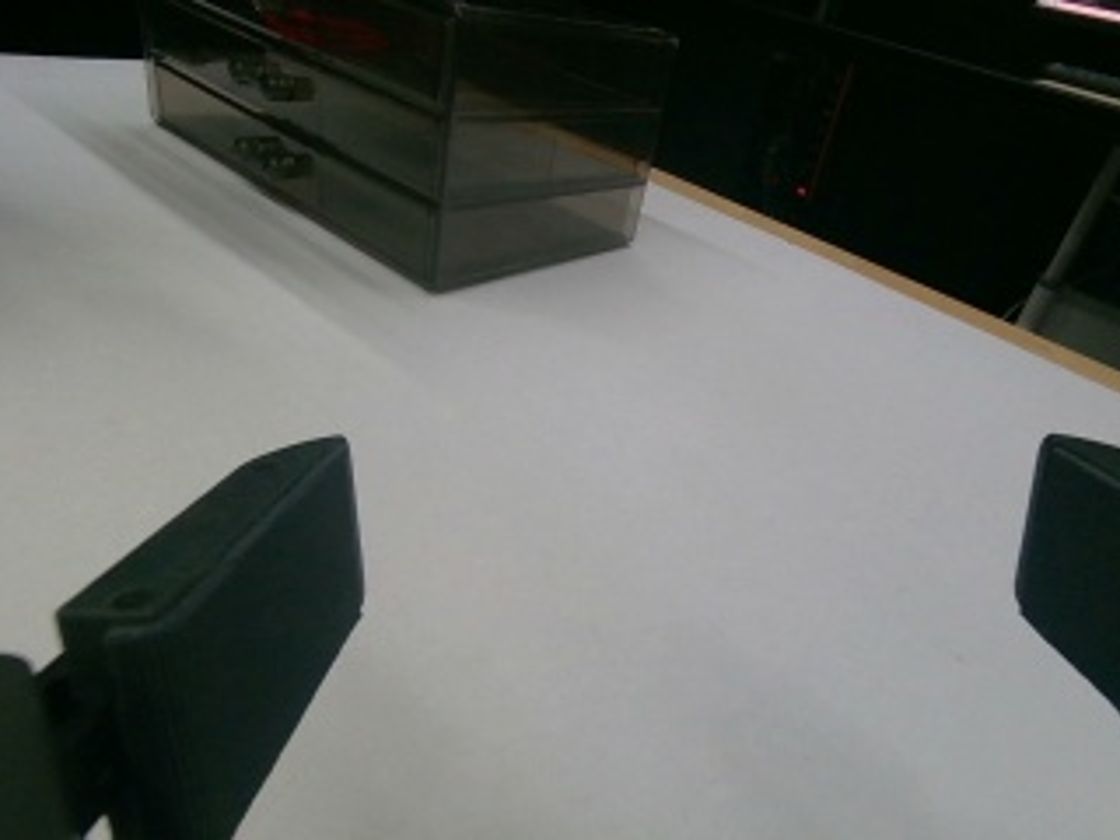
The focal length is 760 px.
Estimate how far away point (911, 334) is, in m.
0.385
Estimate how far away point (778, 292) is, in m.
0.393
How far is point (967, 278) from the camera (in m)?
1.792
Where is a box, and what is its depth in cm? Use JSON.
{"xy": [442, 120], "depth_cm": 27.2}
